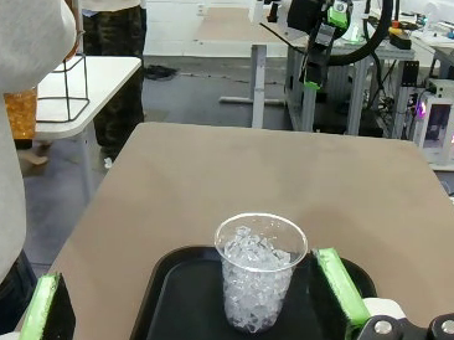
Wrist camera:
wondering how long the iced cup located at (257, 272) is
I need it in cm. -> 11.8 cm
